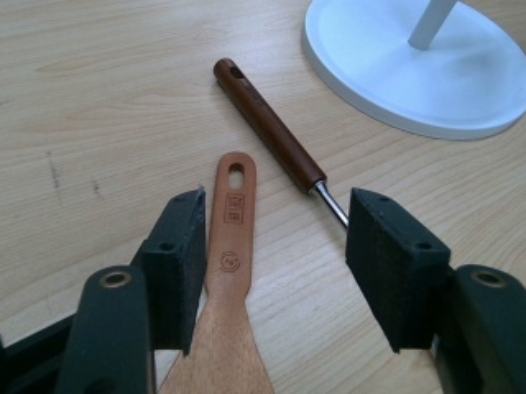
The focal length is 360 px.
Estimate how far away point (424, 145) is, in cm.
26.8
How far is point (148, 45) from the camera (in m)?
0.29
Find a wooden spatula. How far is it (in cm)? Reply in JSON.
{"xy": [221, 368], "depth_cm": 16.6}
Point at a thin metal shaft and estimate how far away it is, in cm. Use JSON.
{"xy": [321, 186], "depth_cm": 21.9}
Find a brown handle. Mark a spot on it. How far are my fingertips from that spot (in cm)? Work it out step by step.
Where the fingertips would meet: at (270, 220), depth ≈ 11.4 cm
Brown handle: at (301, 168), depth ≈ 22.3 cm
Forward = object depth - fingertip depth = 22.3 - 11.4 = 10.9 cm
Right of the fingertips ≈ 2.8 cm
Down from the fingertips ≈ -2.6 cm
Distance = sqrt(forward^2 + right^2 + down^2) = sqrt(10.9^2 + 2.8^2 + (-2.6)^2) = 11.6 cm
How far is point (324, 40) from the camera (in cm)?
30.6
